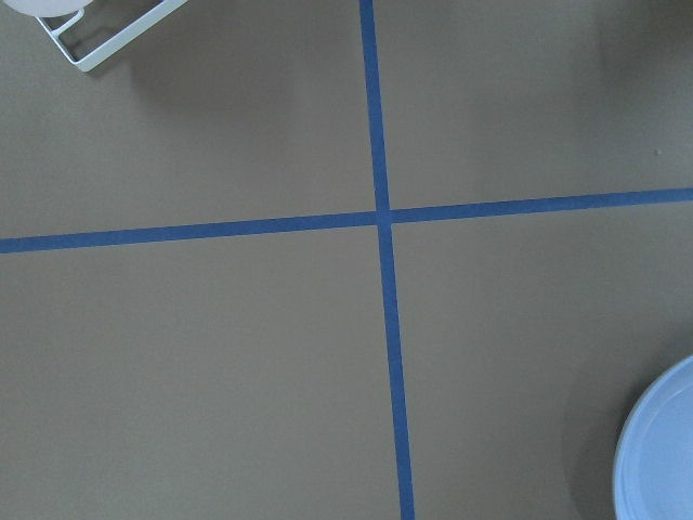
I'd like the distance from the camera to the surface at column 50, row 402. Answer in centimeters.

Estimated at 35.3 centimeters.

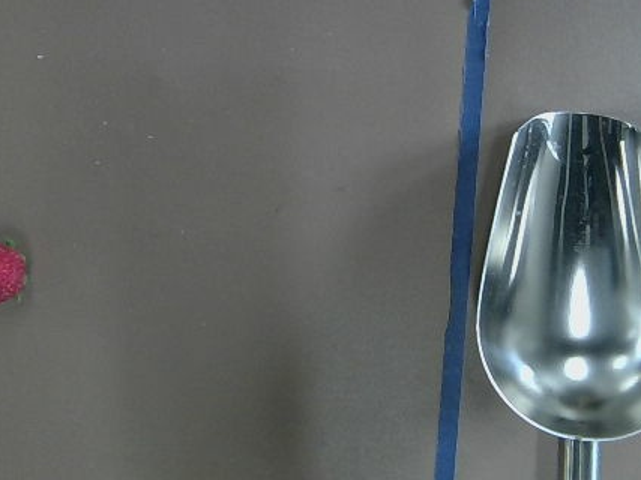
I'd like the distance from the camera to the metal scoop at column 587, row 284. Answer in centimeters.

Estimated at 31.5 centimeters.

